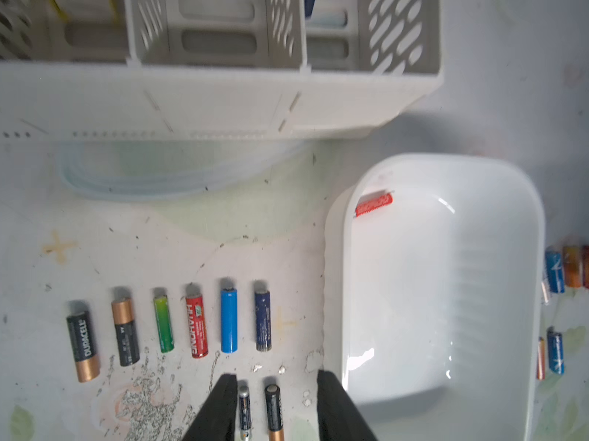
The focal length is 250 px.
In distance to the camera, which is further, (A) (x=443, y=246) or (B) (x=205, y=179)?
(A) (x=443, y=246)

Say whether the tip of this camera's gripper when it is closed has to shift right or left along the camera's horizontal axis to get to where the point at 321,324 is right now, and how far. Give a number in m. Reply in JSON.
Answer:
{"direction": "right", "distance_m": 0.030}

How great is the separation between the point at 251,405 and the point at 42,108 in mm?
250

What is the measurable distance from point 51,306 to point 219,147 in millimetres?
174

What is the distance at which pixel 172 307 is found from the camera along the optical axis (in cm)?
19.6

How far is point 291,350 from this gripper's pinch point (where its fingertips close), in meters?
0.141

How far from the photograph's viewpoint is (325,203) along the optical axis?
22.6 cm

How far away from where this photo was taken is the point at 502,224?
0.219m

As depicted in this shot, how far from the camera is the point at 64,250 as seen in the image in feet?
0.582

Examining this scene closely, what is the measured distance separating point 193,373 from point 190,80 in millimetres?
207

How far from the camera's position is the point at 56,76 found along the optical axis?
0.105 meters

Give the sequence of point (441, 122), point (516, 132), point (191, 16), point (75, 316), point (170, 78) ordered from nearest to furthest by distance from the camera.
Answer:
point (170, 78)
point (75, 316)
point (191, 16)
point (441, 122)
point (516, 132)

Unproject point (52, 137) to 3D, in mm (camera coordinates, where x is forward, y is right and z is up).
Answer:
(166, -171, 55)

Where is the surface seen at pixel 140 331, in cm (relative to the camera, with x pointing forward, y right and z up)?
(19.1, -12.6, -8.5)

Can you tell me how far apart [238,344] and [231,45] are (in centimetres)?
23.4

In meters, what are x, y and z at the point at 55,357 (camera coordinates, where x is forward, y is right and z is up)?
(0.176, -0.188, -0.101)

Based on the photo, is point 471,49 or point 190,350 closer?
point 190,350

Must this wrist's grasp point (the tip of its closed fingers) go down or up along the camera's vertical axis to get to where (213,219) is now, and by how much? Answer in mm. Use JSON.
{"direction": "up", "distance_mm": 55}

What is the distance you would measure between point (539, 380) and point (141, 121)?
464 mm

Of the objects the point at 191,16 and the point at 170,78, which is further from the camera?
the point at 191,16

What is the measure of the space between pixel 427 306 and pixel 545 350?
171mm

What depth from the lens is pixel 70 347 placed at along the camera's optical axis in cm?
17.9

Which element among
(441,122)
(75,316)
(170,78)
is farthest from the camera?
(441,122)

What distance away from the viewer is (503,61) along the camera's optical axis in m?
0.267

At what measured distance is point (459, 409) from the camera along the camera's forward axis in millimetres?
241

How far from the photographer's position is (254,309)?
213 millimetres

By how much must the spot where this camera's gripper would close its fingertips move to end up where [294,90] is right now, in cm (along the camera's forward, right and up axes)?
(4.6, 0.6, 12.1)
